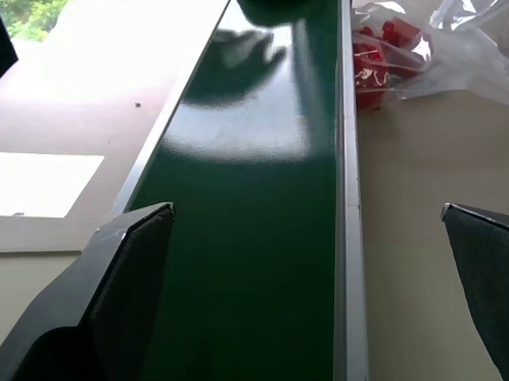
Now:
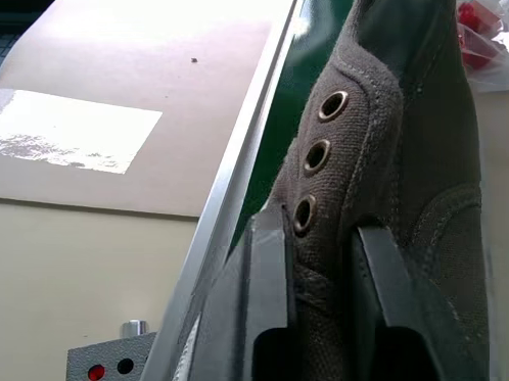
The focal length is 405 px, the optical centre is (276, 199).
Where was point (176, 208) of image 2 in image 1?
hidden
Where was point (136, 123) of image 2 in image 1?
[78, 168]
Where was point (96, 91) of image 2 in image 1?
[42, 144]
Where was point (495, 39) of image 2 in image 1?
[414, 50]
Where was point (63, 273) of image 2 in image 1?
out of view
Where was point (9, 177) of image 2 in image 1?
out of view
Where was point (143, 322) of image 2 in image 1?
hidden
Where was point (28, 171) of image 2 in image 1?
out of view
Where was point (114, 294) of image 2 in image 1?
hidden
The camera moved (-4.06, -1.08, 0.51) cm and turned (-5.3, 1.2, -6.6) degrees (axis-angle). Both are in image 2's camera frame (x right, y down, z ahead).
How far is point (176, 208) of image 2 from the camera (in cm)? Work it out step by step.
Match in image 1: hidden, so can't triangulate
Depth: about 20.3 cm
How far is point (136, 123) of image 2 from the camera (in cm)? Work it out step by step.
Match in image 1: (78, 168)
Lens distortion: small
Corrected for the turn = (78, 168) rotated by (5.3, -1.2, 6.6) degrees = (72, 106)
Parallax in x = 72 - 136 = -64 px
Pixels from centre = 72 - 276 = -204 px
Depth = (focal length * move right - pixels from centre * move ahead) / parallax = (405 * (-4.06) - (-204) * 0.51) / (-64) = (-1644.3 - (-104.04)) / (-64) = -1540.26 / (-64) = 24.1 cm
